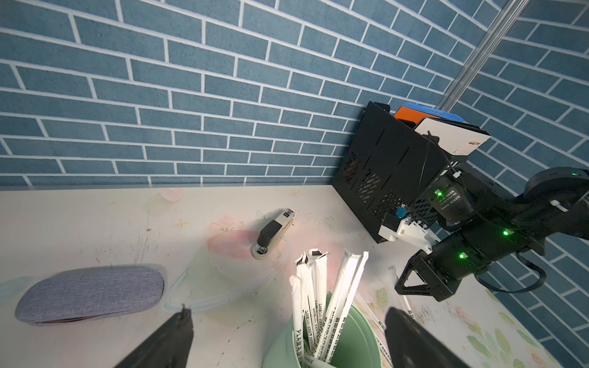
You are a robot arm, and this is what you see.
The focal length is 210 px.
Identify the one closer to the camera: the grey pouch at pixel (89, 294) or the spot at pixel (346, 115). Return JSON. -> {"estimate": "grey pouch at pixel (89, 294)"}
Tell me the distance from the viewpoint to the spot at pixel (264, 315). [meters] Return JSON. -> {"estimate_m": 0.367}
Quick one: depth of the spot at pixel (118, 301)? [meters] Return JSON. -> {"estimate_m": 0.303}
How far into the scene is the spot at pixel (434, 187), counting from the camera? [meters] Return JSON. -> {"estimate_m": 0.296}
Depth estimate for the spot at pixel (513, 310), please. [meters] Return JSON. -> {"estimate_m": 0.558}
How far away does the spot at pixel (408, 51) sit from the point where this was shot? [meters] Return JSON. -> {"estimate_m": 0.529}
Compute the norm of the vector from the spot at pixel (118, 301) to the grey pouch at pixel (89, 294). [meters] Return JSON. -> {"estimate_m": 0.039}
